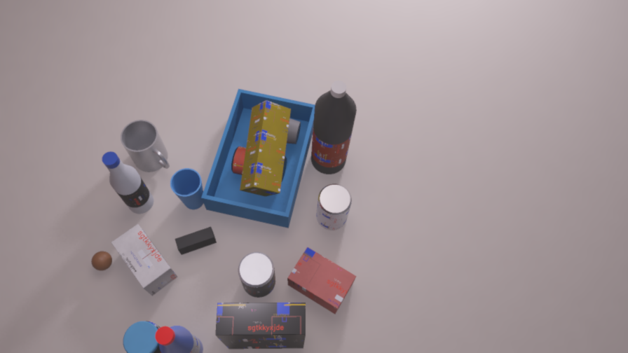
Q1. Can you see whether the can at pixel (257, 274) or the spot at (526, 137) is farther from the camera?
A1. the spot at (526, 137)

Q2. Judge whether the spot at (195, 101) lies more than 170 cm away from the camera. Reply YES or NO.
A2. NO

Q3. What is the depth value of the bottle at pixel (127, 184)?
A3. approximately 107.8 cm

